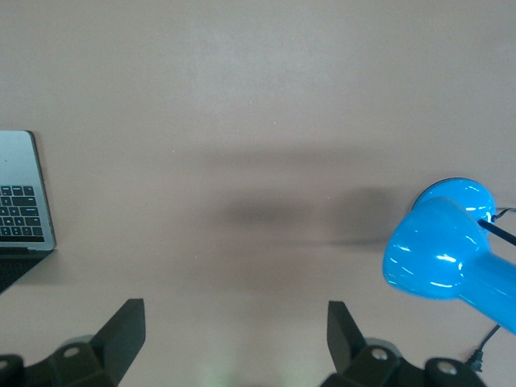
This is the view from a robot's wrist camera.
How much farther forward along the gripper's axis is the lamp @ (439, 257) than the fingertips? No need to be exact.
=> About 13cm.
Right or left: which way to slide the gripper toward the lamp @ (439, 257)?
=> Right.
